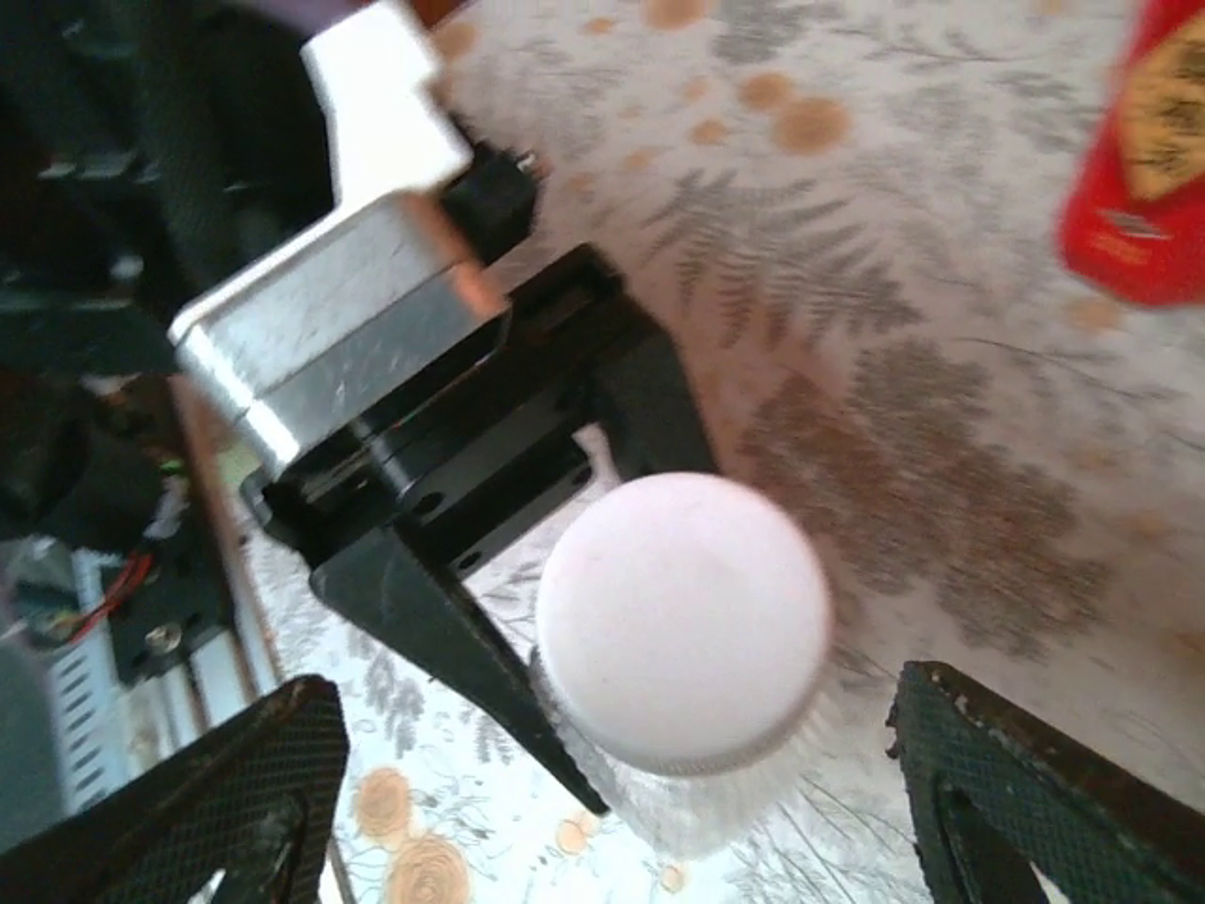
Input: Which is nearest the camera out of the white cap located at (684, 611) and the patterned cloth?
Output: white cap
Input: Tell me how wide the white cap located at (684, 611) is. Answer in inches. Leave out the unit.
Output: 1.5
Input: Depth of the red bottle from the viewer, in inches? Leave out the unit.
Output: 10.6
